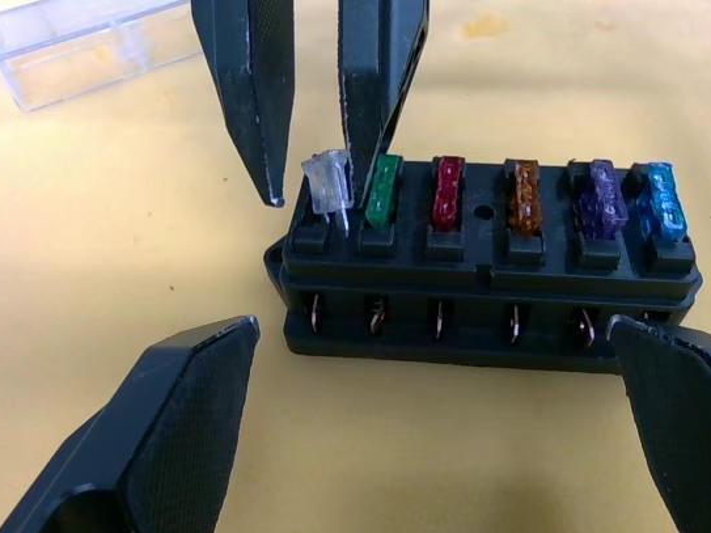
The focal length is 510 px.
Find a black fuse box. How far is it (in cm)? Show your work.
Location: (479, 294)
Edges: (269, 249), (698, 272)
Size in pixels = √((698 - 269)² + (272 - 249)²) = 430 px
True size ≈ 10.0 cm
Distance from the camera = focal length · true size / size in pixels = 510 · 10.0 / 430 = 11.9 cm
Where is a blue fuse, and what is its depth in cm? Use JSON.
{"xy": [660, 208], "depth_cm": 11.0}
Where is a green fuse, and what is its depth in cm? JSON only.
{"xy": [380, 204], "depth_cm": 11.6}
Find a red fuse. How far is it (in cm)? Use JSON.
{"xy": [451, 165], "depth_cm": 12.4}
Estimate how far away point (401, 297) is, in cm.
11.8
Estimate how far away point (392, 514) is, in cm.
10.5
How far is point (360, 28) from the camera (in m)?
0.092
